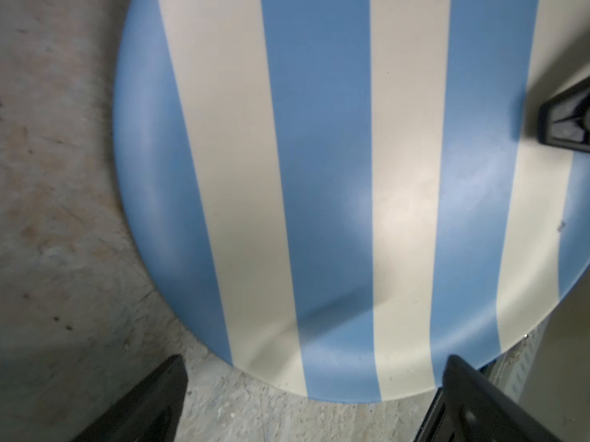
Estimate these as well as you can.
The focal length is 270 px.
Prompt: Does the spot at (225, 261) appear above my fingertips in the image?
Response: yes

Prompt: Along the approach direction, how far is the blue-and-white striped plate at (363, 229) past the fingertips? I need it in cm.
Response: 3.3

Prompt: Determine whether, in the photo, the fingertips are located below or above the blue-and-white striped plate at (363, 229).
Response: below

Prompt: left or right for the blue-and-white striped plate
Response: right

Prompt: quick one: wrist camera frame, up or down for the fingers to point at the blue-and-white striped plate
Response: up

